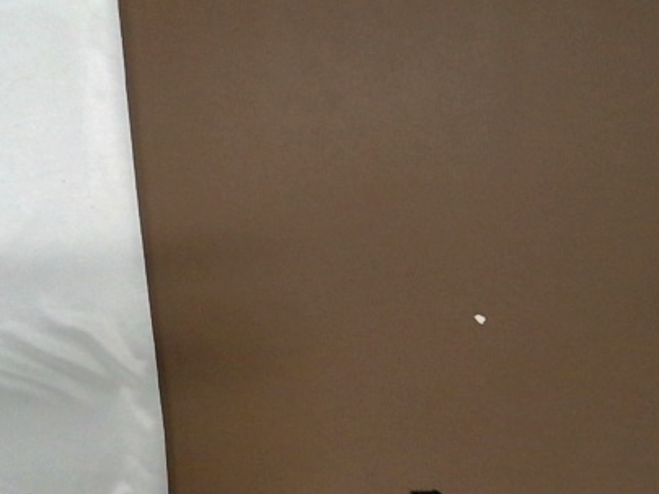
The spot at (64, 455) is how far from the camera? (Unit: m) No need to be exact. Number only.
0.57

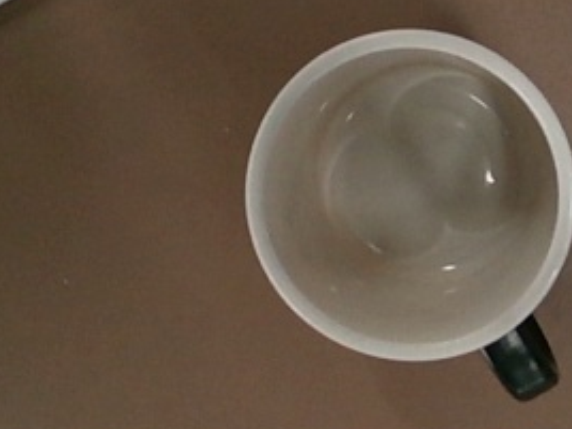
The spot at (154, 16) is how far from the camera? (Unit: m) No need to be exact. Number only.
0.33

